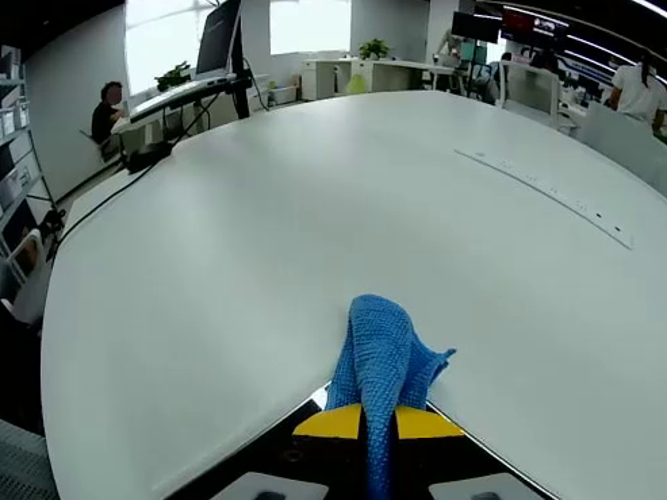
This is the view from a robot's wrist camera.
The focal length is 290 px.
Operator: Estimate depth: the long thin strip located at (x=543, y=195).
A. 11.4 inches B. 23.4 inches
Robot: A. 11.4 inches
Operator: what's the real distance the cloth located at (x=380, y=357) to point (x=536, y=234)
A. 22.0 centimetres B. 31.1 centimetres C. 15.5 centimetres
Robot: A. 22.0 centimetres
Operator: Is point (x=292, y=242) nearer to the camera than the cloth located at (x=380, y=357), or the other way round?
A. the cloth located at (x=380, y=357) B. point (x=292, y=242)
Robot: A. the cloth located at (x=380, y=357)
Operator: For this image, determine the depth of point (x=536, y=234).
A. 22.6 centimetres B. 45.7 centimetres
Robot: A. 22.6 centimetres
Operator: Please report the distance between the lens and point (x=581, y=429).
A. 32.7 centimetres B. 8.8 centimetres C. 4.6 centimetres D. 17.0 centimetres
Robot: B. 8.8 centimetres
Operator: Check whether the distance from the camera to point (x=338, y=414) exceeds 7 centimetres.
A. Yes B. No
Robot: A. Yes
